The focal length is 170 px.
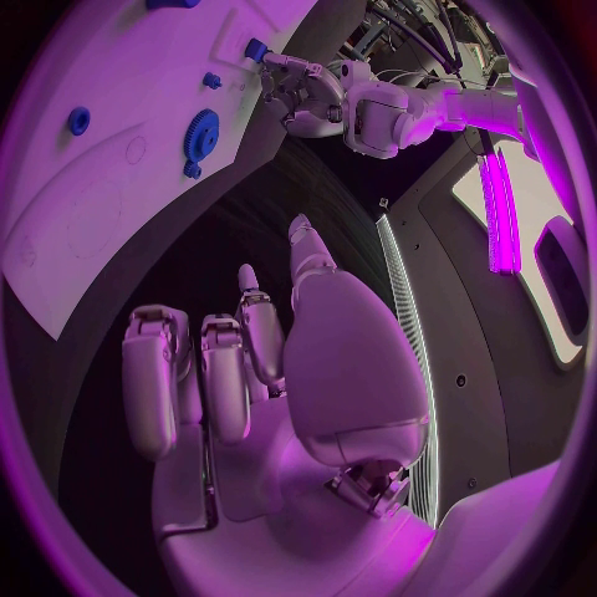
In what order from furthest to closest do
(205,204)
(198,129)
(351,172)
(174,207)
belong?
1. (351,172)
2. (205,204)
3. (174,207)
4. (198,129)

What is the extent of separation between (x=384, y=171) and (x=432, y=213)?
893 mm

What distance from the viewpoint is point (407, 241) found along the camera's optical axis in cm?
179.1

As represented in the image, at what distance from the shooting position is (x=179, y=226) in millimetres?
273

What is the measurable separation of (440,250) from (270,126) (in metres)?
1.894

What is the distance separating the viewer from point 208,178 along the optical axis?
278 millimetres

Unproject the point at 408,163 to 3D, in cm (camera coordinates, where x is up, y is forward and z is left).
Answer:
(164.5, 188.0, -175.2)

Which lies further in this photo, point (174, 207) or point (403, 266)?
point (403, 266)

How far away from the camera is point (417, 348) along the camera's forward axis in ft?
3.959

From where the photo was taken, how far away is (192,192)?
249mm

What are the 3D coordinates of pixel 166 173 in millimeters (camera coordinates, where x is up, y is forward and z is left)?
(124, 150, 159)

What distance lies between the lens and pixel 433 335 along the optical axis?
1152 millimetres

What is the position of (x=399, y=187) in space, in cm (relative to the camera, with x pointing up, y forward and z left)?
(139.5, 209.7, -166.5)

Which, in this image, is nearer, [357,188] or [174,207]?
[174,207]

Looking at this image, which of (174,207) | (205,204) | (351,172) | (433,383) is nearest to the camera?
(174,207)

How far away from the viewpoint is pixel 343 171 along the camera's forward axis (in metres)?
2.115

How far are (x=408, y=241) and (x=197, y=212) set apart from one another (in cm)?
225.0

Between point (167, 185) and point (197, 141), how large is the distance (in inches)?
2.42

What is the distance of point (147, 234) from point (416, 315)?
1.840m

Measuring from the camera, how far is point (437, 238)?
4.677ft

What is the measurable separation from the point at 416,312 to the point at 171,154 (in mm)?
1841

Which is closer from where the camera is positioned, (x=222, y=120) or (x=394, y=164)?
(x=222, y=120)

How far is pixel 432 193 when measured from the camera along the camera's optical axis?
165.7 cm
